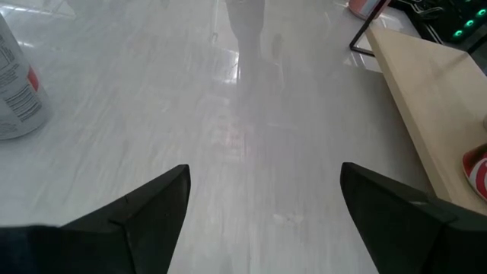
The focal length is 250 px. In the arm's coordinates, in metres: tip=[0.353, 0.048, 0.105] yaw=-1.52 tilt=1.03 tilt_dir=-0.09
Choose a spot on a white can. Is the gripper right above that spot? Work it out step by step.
White can: pixel (16, 84)
Spot straight below the gripper: (222, 242)
Gap right in the picture ≈ -0.155 m
Gap up in the picture ≈ 0.074 m
Picture right, in the arm's axes = (cos(yaw), sin(yaw)) = (cos(-1.52), sin(-1.52)) = (0.051, -0.999)
Picture up, in the arm's axes = (-sin(yaw), cos(yaw)) = (0.999, 0.051)
Move = gap right · picture right + gap up · picture up = -0.155 · (0.051, -0.999) + 0.074 · (0.999, 0.051) = (0.066, 0.159) m
New position = tip + move = (0.353, 0.048) + (0.066, 0.159) = (0.419, 0.207) m
Distance to move = √(0.066² + 0.159²) = 0.172 m
Lined up (within 0.02 m)? 0.172 ≥ 0.02, so no
